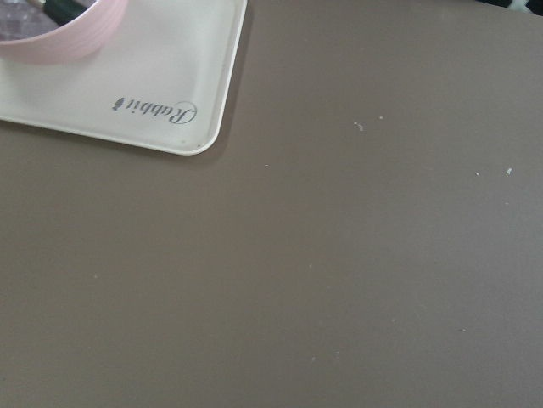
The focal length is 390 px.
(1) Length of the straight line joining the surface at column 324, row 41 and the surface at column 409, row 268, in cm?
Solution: about 26.7cm
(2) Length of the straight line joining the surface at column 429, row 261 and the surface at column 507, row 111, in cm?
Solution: about 19.6cm
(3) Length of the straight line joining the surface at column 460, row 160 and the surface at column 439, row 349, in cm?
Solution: about 19.8cm
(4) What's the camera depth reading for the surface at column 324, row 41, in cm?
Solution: about 44.9cm
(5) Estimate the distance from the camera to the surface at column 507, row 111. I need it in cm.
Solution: about 44.0cm
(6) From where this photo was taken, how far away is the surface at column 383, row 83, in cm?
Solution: about 44.1cm
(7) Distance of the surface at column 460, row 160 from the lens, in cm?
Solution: about 42.6cm
